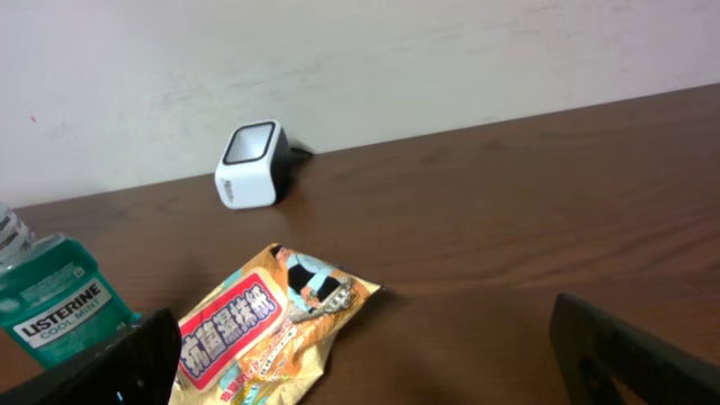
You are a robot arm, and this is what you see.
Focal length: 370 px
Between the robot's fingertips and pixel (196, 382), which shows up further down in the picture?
pixel (196, 382)
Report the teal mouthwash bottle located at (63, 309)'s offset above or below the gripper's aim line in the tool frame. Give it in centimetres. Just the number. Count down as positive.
11.2
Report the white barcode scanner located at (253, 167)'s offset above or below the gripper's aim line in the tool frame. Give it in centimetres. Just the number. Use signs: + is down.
9.3
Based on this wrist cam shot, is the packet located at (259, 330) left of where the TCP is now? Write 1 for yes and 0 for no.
1
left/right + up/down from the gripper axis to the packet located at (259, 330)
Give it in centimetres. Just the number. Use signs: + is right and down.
(-7.1, 12.3)
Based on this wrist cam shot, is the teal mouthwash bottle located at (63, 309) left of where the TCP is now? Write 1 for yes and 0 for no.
1
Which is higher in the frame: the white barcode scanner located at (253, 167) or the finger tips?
the white barcode scanner located at (253, 167)
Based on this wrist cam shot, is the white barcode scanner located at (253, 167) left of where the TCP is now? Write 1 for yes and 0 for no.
1
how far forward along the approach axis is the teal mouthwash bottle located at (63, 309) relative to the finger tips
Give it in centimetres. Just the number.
13.5
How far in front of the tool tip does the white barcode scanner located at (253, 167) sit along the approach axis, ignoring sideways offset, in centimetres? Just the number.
39.8
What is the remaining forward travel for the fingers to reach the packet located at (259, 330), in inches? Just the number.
5.1
